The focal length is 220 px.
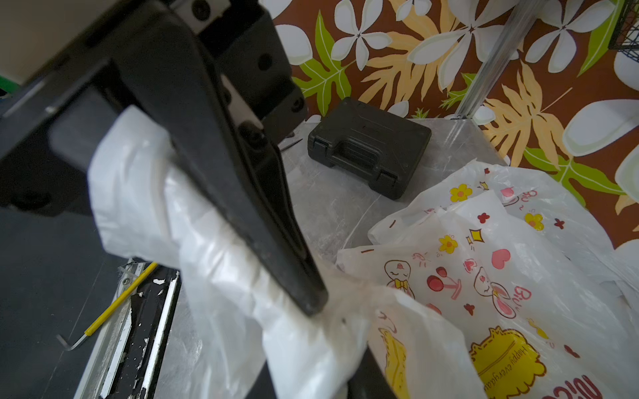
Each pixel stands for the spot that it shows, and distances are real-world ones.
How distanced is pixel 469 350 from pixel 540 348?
0.09m

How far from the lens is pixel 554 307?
10.68 inches

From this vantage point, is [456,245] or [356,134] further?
[356,134]

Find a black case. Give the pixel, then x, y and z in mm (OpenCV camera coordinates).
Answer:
(369, 149), at (109, -98, 471)

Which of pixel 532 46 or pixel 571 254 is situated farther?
pixel 532 46

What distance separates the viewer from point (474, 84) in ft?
2.07

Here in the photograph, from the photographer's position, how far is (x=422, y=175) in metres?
0.52

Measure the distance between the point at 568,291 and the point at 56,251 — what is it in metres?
0.77

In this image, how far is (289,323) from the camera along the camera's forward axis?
0.06 metres

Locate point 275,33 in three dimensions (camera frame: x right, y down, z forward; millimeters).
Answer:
(-17, -62, 90)

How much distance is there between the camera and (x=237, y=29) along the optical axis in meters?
0.08

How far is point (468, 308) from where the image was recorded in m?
0.35

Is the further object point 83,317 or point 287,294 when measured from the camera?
point 83,317

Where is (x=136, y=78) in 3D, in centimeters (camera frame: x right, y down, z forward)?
(-4.6, -2.9, 5.7)

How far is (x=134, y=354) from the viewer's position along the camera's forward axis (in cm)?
31.3

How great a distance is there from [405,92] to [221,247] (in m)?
0.71

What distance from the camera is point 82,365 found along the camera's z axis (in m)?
0.30

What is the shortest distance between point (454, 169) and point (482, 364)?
0.37 m
